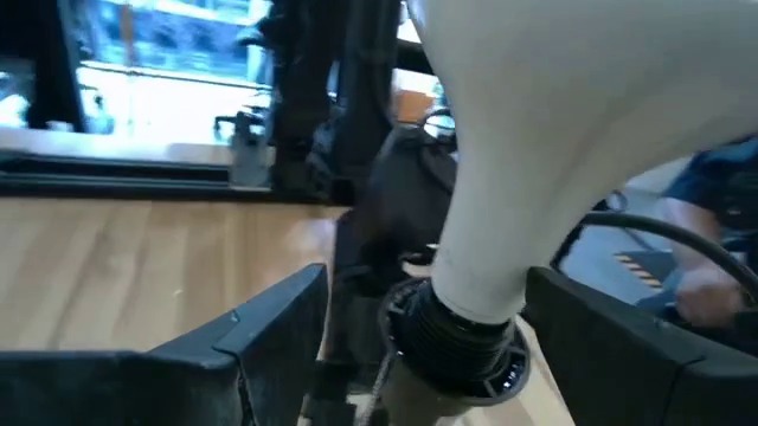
- Across and up/down, how far is the black socket @ 456,344 from where the TCP is pointing? Report lengths in inches.
- Right 0.5 in, down 0.9 in.
- I'd like the distance from the camera to the black socket @ 456,344. Report lengths in inches.
- 4.7 in.
